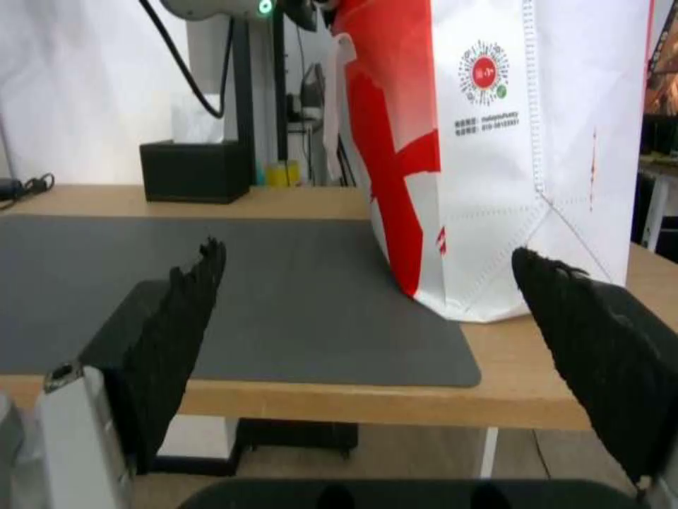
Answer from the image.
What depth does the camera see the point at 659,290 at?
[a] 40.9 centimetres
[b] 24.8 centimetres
a
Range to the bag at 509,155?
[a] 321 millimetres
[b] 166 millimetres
a
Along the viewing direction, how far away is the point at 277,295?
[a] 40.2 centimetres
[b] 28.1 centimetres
a
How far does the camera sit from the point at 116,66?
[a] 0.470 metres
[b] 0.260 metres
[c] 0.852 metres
c
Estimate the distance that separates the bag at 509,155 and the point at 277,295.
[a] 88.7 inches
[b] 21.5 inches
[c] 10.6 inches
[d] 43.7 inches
c
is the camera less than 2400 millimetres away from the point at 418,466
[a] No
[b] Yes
b
